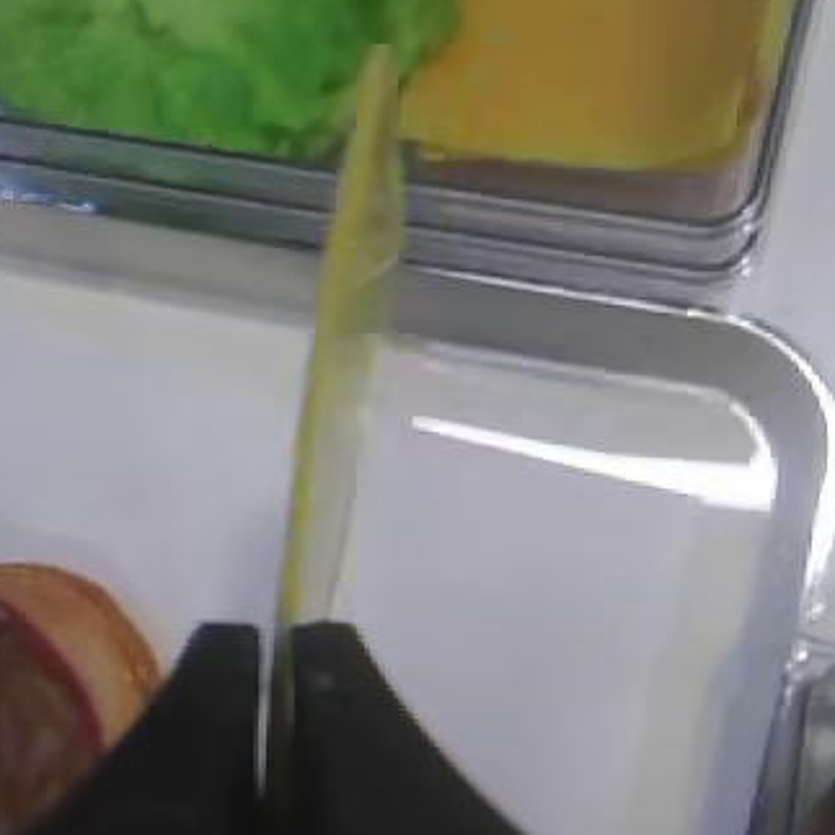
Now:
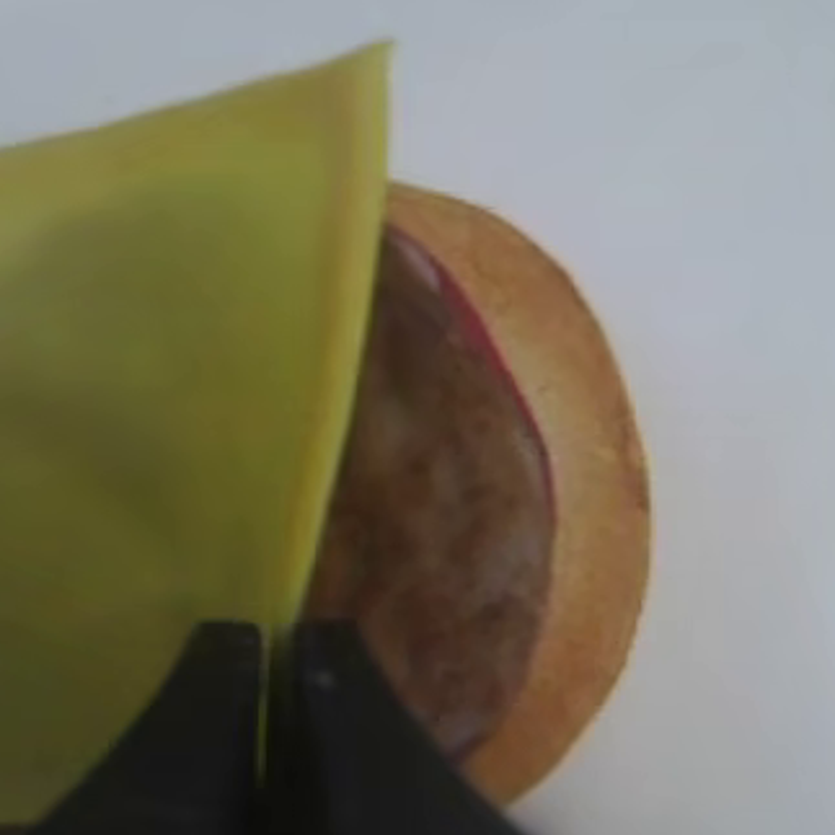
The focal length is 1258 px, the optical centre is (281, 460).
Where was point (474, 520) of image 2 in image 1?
[19, 734]
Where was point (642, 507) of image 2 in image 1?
hidden
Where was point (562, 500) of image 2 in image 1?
[97, 712]
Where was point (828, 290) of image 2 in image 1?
[247, 559]
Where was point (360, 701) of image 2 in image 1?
on the gripper
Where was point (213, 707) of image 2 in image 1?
on the gripper
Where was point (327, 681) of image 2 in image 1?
on the gripper
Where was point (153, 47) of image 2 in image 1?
out of view
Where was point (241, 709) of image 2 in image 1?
on the gripper
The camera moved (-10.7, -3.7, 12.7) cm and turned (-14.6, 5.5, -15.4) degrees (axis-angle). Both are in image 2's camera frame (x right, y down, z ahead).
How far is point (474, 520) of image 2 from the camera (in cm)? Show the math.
Match in image 1: (19, 734)
Lens distortion: small
Corrected for the turn = (19, 734) rotated by (14.6, -5.5, 15.4) degrees = (-126, 319)
Disparity in x = -126 - 474 = -600 px
Pixels from centre = -126 - 281 = -407 px
Depth = (focal length * move right - pixels from centre * move ahead) / disparity = (1258 * (-10.7) - (-407) * 12.7) / (-600) = (-13460.6 - (-5168.9)) / (-600) = -8291.7 / (-600) = 13.8 cm
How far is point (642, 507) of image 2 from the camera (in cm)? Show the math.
Match in image 1: hidden, so can't triangulate
Estimated depth ≈ 16.6 cm
